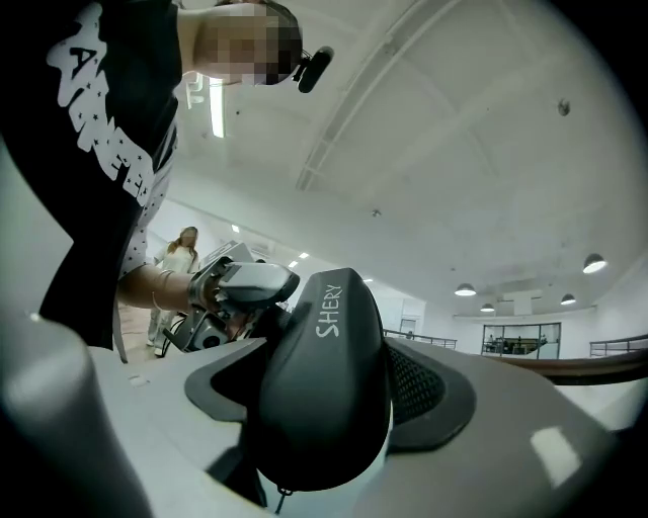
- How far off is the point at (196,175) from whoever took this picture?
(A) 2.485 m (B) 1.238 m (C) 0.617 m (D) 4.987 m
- (A)
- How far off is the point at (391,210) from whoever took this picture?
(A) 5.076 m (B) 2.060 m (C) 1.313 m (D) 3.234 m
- (D)
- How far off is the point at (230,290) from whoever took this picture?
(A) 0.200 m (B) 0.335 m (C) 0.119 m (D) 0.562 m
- (C)
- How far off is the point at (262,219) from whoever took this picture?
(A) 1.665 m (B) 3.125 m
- (B)
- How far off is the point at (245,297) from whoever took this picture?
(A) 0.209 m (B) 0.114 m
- (B)
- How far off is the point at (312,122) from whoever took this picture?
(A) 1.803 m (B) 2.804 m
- (A)
